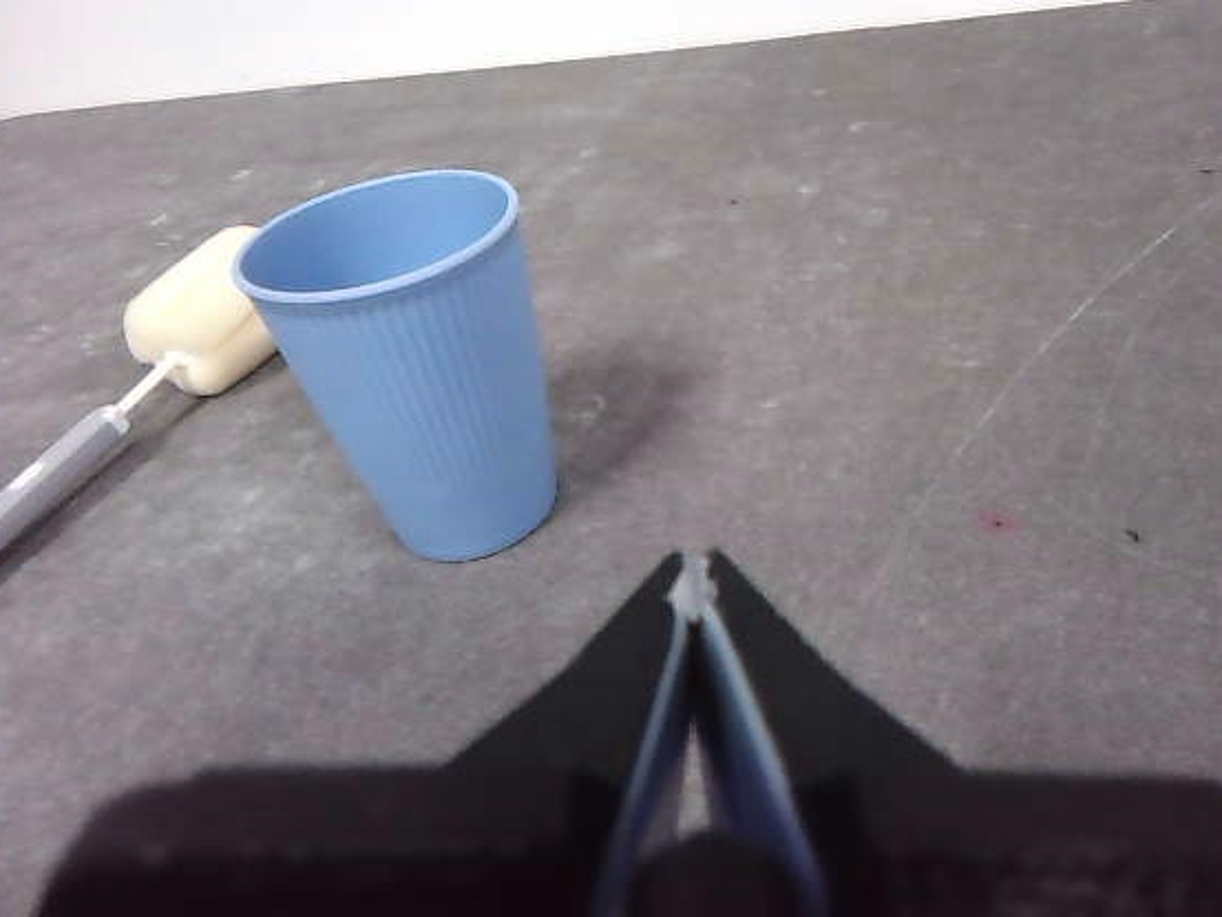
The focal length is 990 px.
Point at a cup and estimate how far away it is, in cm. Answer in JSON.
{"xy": [392, 292], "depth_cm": 24.1}
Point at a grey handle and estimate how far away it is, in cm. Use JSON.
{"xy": [82, 451], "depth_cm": 38.6}
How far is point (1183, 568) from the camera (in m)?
0.271
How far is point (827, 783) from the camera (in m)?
0.069
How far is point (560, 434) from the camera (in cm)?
37.3
